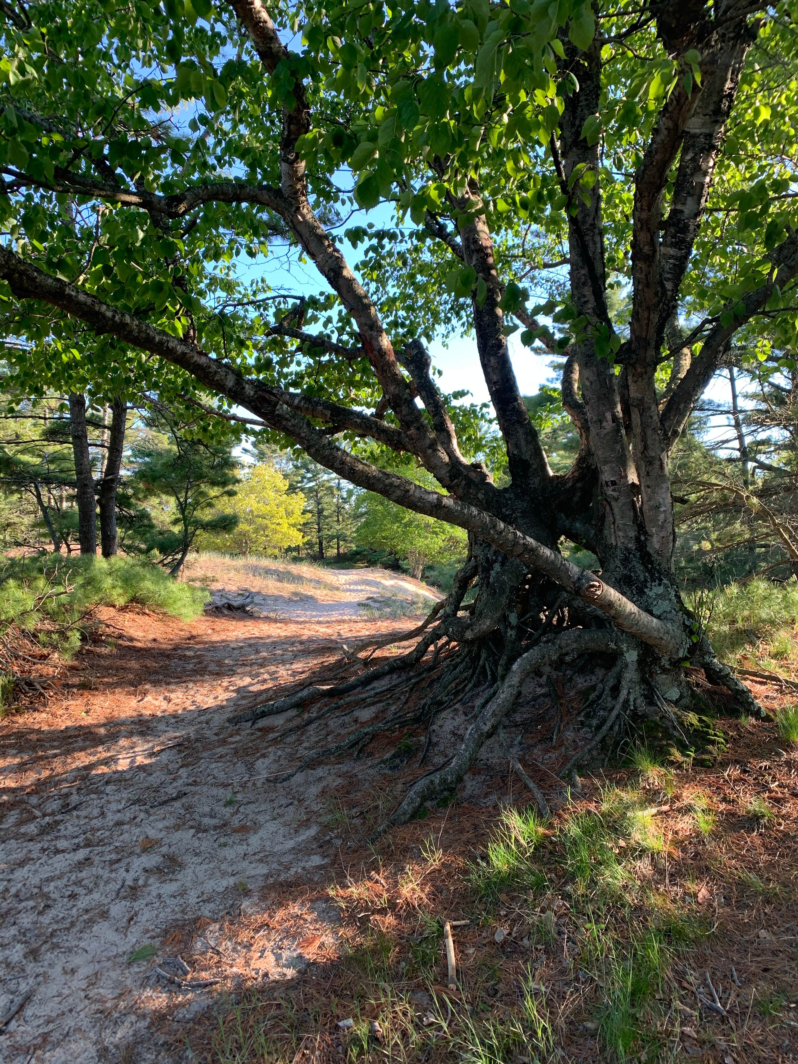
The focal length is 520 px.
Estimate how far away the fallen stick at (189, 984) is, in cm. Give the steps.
Opposite edges: (154, 970), (219, 982)
True size: about 29.0 cm
Size in pixels = sqrt((219 - 154)^2 + (982 - 970)^2) = 66 px
Depth = focal length * true size / size in pixels = 520 * 29.0 / 66 = 228.5 cm
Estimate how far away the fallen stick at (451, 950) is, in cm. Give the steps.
Opposite edges: (448, 920), (452, 989)
True size: about 28.3 cm
Size in pixels = sqrt((452 - 448)^2 + (989 - 920)^2) = 69 px
Depth = focal length * true size / size in pixels = 520 * 28.3 / 69 = 213.3 cm
